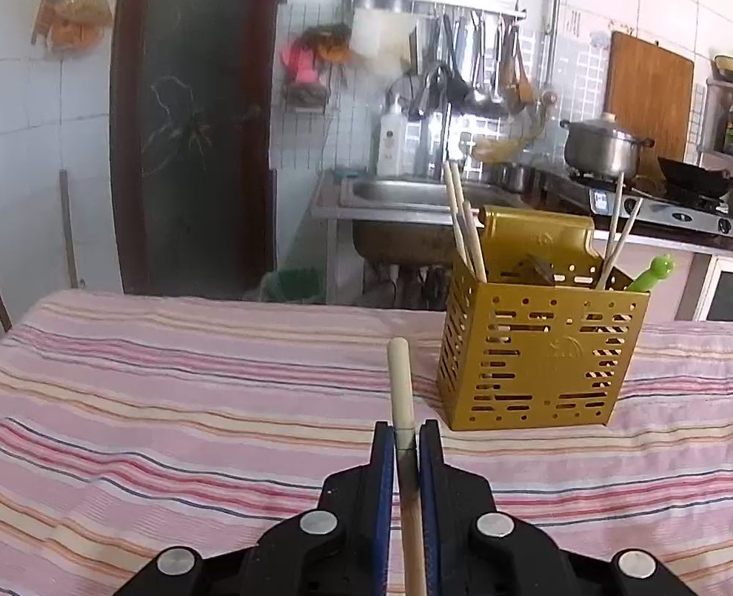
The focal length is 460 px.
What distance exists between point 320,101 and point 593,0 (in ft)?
3.695

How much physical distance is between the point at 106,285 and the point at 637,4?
8.021 feet

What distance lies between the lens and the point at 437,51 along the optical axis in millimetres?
1350

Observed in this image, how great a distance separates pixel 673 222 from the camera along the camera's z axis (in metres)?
1.149

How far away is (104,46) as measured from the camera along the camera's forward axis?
131.9 cm

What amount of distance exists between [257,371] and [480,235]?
232 mm

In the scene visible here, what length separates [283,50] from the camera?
1384 millimetres

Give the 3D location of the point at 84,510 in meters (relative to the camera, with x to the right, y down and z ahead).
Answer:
(-0.190, 0.135, 0.237)

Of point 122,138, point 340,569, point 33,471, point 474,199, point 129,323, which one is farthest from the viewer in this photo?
point 122,138

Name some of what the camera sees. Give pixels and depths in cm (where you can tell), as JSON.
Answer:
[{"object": "gold perforated utensil holder", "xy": [535, 356], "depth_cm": 33.3}, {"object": "wooden chopstick", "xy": [402, 378]}, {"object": "green-handled utensil", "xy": [654, 272], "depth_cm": 31.0}, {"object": "pink striped cloth", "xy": [109, 415], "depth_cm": 33.0}, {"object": "dark door", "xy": [198, 96], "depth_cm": 145.3}]

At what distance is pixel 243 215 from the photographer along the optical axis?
163.3 centimetres

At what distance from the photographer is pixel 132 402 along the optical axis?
34.8cm

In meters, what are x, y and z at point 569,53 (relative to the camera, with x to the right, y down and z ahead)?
(0.726, -0.921, 1.399)

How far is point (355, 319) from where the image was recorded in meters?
0.517

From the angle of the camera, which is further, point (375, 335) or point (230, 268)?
point (230, 268)

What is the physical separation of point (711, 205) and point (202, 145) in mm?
1830

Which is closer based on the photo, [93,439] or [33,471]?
[33,471]

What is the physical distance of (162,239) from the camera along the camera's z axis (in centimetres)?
166.2
